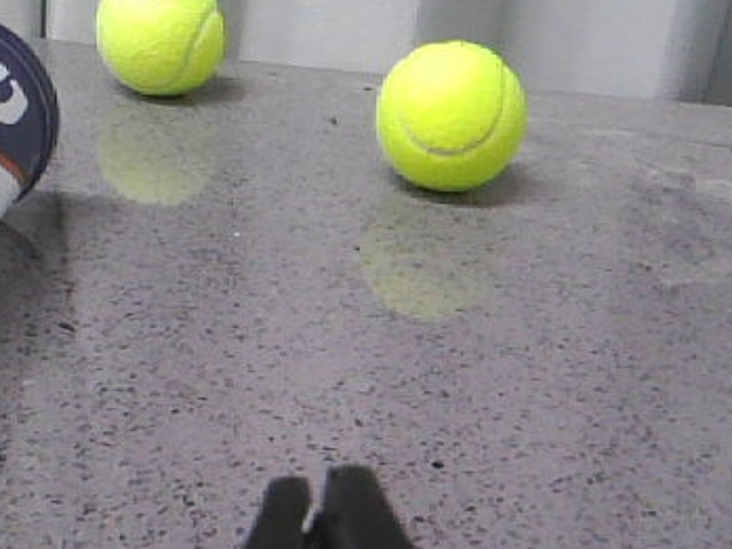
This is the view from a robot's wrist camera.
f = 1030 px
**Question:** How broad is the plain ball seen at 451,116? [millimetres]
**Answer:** 64 millimetres or so.

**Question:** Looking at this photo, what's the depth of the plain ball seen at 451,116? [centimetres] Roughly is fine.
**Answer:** The plain ball seen at 451,116 sits about 43 centimetres away.

